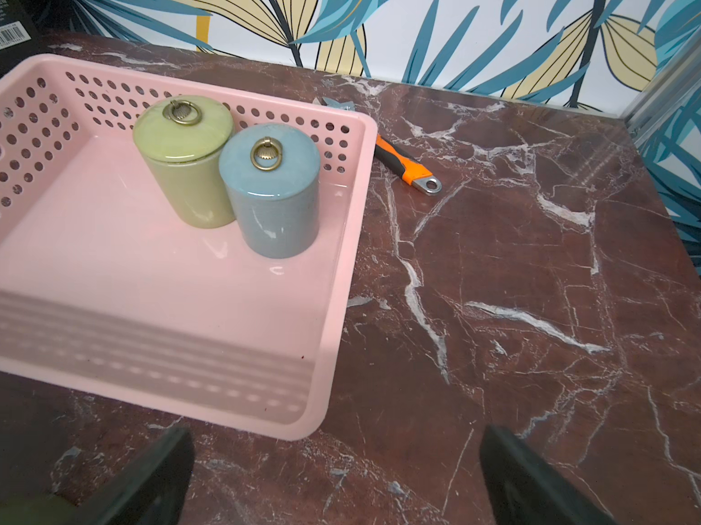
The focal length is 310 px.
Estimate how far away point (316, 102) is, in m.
0.41
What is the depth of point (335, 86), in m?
0.44
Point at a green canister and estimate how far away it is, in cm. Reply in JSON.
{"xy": [184, 129], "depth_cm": 24.0}
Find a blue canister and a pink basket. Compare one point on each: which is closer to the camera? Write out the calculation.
Blue canister: at (268, 159), depth: about 23.1 cm
Pink basket: at (66, 287), depth: about 27.3 cm
Compare the depths: 23.1 < 27.3
Answer: blue canister
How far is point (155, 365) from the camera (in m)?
0.25
